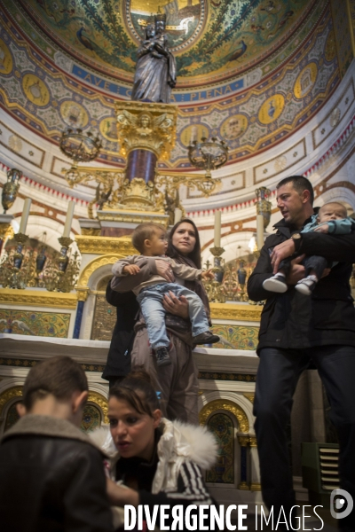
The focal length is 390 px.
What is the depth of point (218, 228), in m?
4.199
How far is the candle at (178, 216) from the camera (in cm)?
474.2
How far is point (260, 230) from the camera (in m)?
4.277
